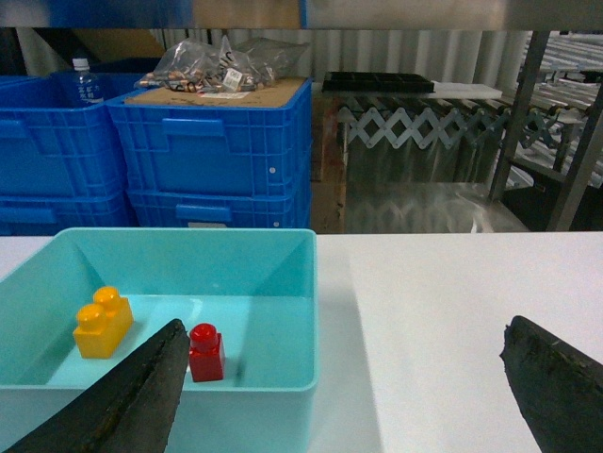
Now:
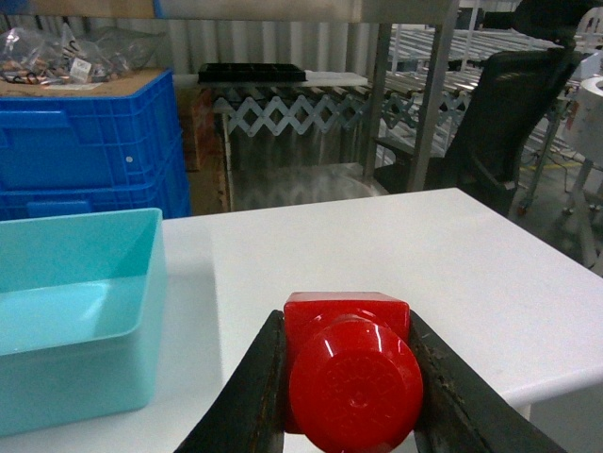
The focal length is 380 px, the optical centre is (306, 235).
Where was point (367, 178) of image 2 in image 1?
[494, 202]
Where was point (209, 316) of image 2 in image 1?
[357, 357]
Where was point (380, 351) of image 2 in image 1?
out of view
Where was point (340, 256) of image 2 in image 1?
[499, 303]
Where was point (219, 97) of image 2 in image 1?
[342, 106]
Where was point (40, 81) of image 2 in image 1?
[197, 90]
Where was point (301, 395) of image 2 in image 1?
moved
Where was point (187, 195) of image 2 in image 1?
[309, 206]
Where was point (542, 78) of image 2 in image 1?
out of view
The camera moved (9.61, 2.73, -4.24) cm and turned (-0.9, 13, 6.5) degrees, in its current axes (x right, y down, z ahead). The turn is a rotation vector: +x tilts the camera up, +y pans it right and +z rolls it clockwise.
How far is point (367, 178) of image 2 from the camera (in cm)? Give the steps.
Match in image 1: (494, 202)
Lens distortion: small
Without the rotation = (494, 202) rotated by (0.9, -13, -6.5) degrees = (392, 184)
Parallax in x = 392 - 367 = 25 px
Pixels from centre = 392 - 306 = 86 px
Depth = (focal length * move right - pixels from centre * move ahead) / parallax = (380 * 9.61 - 86 * (-4.24)) / 25 = (3651.8 - (-364.64)) / 25 = 4016.44 / 25 = 160.7 cm
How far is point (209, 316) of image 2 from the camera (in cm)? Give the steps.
Match in image 1: (357, 357)
Lens distortion: small
Without the rotation = (357, 357) rotated by (0.9, -13, -6.5) degrees = (284, 348)
Parallax in x = 284 - 209 = 75 px
Pixels from centre = 284 - 306 = -22 px
Depth = (focal length * move right - pixels from centre * move ahead) / parallax = (380 * 9.61 - (-22) * (-4.24)) / 75 = (3651.8 - 93.28) / 75 = 3558.52 / 75 = 47.4 cm
